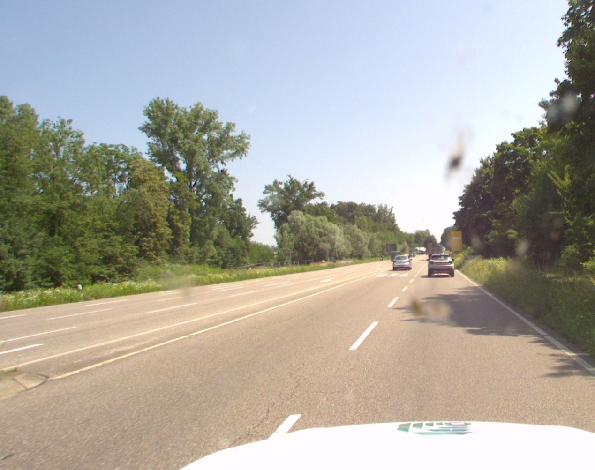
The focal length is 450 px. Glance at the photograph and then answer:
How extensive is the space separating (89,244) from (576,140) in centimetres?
4254

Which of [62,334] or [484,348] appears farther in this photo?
[62,334]

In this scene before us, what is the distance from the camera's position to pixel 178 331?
434 inches

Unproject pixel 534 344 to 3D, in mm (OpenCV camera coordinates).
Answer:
(3890, 1798, 6719)

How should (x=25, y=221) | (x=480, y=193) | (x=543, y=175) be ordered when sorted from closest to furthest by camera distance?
1. (x=543, y=175)
2. (x=25, y=221)
3. (x=480, y=193)

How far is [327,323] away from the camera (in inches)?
426

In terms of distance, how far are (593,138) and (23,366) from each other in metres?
13.0

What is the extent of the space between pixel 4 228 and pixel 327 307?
32756 millimetres

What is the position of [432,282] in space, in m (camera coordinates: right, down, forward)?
(7.73, 2.67, 24.88)

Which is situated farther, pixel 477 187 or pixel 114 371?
pixel 477 187

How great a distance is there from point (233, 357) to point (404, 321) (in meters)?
4.28

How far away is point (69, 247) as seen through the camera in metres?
50.5

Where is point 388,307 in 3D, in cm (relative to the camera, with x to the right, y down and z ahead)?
(278, 214, 1334)

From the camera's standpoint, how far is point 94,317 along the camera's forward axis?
61.0 ft

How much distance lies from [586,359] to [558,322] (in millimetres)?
2198

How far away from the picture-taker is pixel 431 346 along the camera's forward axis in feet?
23.9

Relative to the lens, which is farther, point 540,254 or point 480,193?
point 480,193

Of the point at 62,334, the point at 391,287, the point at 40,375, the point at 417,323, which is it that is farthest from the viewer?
the point at 391,287

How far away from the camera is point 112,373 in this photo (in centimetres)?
711

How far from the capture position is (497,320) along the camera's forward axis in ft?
31.0

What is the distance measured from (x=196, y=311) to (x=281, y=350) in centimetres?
915

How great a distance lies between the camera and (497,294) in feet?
50.7

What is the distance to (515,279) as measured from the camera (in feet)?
47.3
